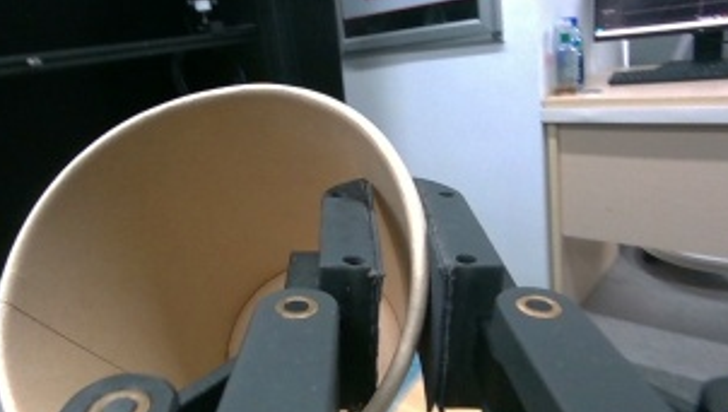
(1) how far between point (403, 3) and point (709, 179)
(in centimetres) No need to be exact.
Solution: 96
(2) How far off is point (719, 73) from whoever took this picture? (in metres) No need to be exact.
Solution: 1.41
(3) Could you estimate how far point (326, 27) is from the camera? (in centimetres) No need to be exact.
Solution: 156
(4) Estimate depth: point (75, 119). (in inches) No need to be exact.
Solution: 51
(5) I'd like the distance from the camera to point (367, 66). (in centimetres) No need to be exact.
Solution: 180
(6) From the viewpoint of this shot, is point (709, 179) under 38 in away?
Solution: nope
